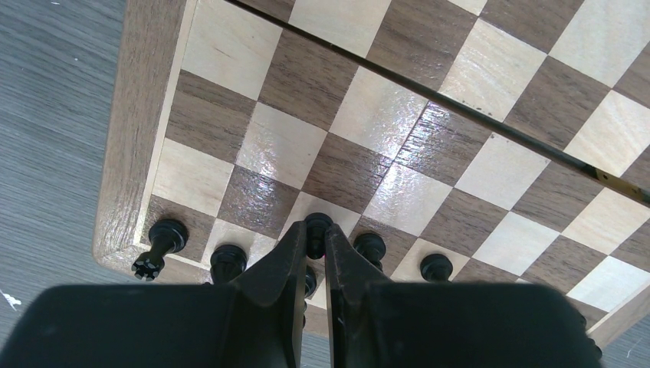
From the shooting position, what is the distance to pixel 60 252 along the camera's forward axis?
0.20 meters

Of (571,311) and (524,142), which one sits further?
(524,142)

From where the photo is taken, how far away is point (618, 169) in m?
0.14

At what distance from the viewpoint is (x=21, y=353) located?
3.0 centimetres

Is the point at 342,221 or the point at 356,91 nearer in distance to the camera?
the point at 356,91

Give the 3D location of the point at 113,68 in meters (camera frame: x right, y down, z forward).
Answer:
(-0.095, -0.054, 0.149)

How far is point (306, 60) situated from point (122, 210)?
0.357ft

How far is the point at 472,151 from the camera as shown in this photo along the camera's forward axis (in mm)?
139

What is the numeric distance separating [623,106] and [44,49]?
24.5 centimetres

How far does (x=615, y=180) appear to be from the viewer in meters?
0.14

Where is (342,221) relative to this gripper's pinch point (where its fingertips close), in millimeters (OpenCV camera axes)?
(13, -3, 6)

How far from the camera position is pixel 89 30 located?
0.468 ft

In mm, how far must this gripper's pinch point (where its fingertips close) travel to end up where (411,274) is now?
59

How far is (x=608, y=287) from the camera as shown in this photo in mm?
172

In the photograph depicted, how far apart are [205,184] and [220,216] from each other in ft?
0.06

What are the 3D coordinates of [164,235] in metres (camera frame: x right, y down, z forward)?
(-0.072, 0.022, 0.152)

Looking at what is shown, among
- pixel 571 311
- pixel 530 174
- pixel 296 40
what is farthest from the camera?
pixel 530 174

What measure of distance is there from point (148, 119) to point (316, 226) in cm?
8.3

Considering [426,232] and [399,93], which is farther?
[426,232]

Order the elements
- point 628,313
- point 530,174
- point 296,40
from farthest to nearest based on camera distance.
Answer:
1. point 628,313
2. point 530,174
3. point 296,40

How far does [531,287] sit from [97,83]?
0.599 feet

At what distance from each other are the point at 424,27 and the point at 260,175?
0.283 feet

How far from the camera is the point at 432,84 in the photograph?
126 mm

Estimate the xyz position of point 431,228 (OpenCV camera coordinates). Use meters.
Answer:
(0.052, 0.019, 0.156)

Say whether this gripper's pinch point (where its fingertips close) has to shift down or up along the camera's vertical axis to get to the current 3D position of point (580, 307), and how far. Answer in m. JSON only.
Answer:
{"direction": "down", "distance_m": 0.048}

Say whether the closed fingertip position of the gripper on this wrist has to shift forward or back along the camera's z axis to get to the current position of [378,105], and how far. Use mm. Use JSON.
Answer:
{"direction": "back", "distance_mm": 19}

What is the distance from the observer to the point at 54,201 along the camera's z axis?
0.18m
